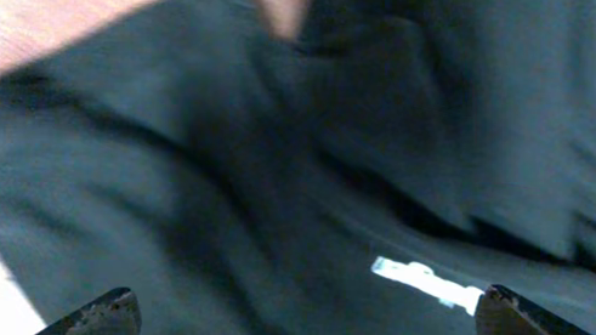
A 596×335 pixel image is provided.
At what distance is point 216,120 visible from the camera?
0.171 meters

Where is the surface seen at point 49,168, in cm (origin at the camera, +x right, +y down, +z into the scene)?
(-10.0, 0.0, 16.1)

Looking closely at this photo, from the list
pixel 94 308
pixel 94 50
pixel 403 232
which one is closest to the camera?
pixel 94 308

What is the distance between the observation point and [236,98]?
0.564 ft

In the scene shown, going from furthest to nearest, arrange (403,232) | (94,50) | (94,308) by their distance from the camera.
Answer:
(403,232) > (94,50) > (94,308)

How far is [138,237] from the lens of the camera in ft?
0.548

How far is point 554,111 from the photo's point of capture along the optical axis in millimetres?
195

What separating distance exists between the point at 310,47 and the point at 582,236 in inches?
6.71

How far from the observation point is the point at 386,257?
18.3 centimetres

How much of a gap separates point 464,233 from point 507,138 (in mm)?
52

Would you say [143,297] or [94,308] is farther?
[143,297]

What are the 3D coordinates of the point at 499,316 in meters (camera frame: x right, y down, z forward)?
(0.044, 0.033, 0.084)

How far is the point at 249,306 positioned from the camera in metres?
0.175

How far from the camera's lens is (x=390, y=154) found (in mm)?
183

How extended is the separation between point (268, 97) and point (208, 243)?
68 mm

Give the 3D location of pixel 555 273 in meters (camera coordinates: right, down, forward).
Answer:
(0.130, 0.054, 0.193)

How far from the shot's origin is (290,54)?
0.573 ft

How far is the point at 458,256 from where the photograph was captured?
0.188 m

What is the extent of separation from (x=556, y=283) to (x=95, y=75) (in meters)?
0.235

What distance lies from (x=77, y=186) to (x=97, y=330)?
0.102 meters

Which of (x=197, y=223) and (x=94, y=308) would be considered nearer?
(x=94, y=308)

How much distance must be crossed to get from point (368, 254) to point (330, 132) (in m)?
0.059

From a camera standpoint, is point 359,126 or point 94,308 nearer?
point 94,308
